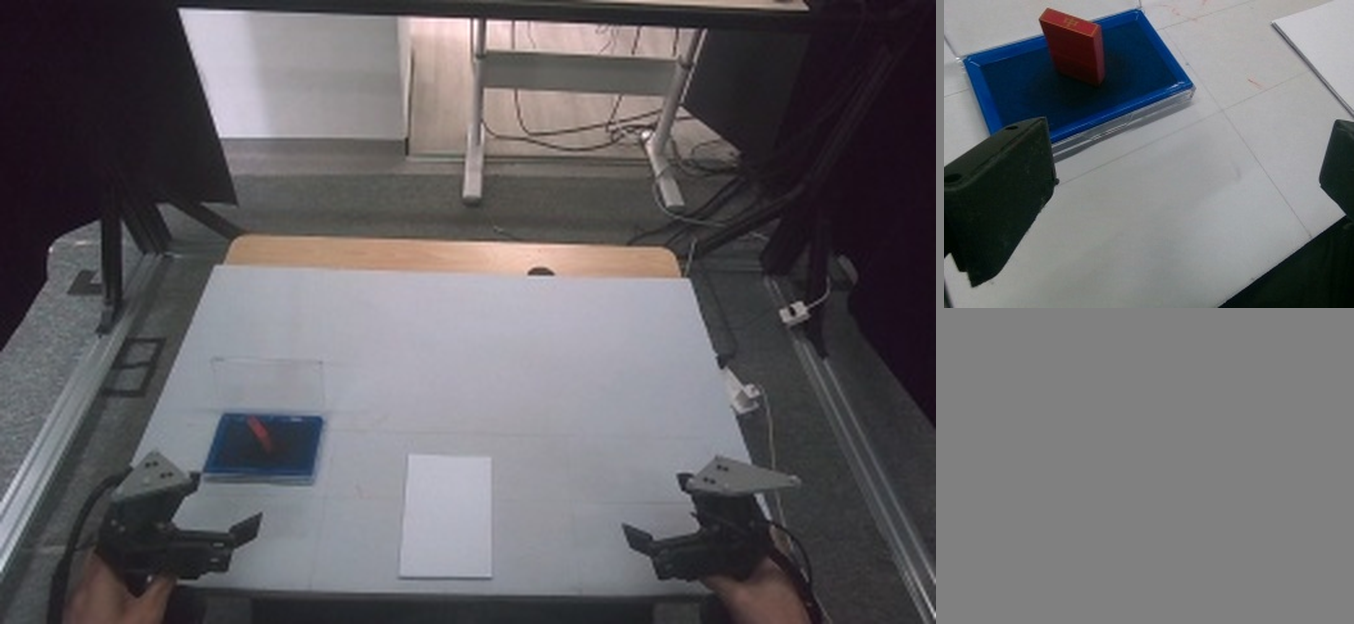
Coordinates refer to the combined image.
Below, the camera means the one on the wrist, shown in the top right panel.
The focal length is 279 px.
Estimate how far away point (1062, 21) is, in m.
0.16
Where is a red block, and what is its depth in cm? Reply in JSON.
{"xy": [1071, 44], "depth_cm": 16.4}
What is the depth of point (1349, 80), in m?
0.24
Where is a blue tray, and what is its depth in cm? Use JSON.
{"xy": [1017, 86], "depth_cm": 18.2}
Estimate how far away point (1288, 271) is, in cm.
16.9
